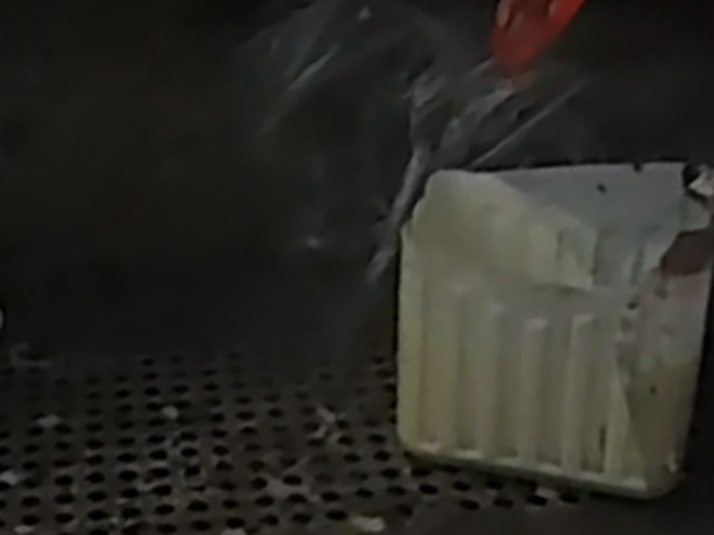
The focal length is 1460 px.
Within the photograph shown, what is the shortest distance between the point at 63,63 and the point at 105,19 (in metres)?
0.055

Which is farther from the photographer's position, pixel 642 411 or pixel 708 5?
pixel 708 5

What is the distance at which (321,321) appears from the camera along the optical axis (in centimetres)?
113.1

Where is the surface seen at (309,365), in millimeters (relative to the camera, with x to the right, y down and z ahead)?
(-38, 76, 1141)

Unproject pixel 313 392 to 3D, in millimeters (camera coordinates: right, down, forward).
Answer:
(-34, 96, 1126)

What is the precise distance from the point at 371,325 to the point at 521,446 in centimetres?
16.1

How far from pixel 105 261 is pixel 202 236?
96mm

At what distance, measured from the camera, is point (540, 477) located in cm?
101.7

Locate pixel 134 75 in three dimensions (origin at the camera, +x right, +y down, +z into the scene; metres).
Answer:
(-0.182, -0.157, 1.186)

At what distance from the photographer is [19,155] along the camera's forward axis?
1.230 m

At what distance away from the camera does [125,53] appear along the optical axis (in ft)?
3.886

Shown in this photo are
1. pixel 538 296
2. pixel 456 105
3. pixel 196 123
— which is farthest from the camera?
pixel 196 123

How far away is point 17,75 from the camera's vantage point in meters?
1.213

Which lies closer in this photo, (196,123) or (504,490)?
(504,490)

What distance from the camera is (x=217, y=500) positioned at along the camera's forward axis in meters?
1.007

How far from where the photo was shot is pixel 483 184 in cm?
103.9

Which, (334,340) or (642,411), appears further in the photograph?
(334,340)

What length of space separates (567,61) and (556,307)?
0.670 feet

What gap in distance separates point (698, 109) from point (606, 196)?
167 millimetres

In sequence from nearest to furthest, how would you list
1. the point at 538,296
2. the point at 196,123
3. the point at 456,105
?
the point at 538,296 → the point at 456,105 → the point at 196,123

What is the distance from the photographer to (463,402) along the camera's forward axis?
99.7 centimetres

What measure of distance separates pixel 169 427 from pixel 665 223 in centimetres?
38.5

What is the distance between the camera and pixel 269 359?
115.5 centimetres
